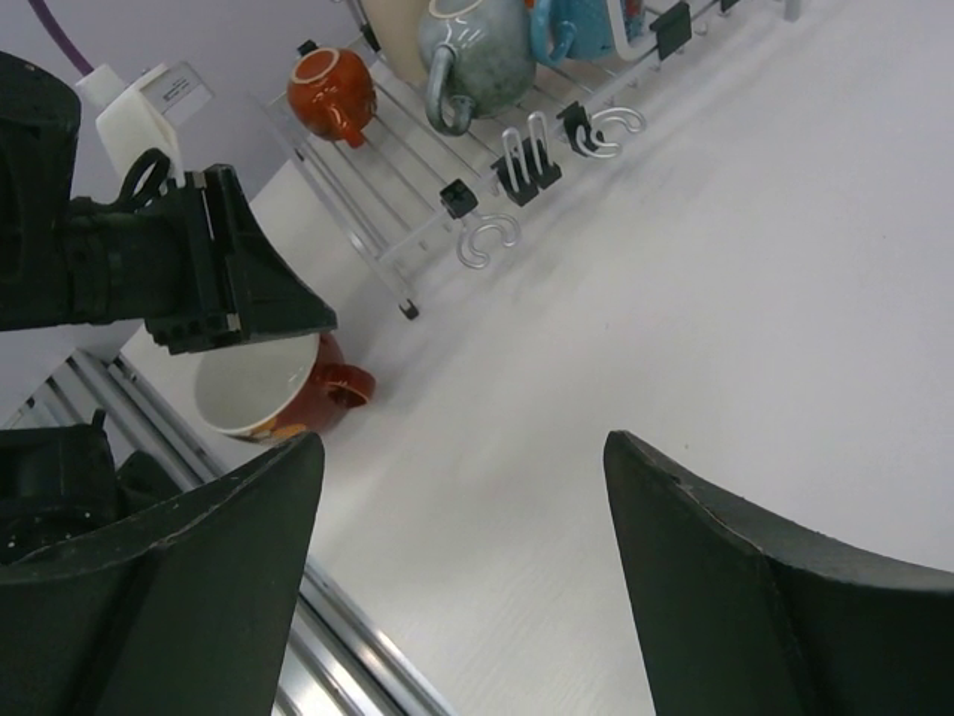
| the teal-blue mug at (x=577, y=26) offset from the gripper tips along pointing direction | 43.0 centimetres |
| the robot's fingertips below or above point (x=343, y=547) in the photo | above |
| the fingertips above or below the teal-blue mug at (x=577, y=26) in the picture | below |
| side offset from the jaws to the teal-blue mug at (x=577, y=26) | 8.7 centimetres to the right |
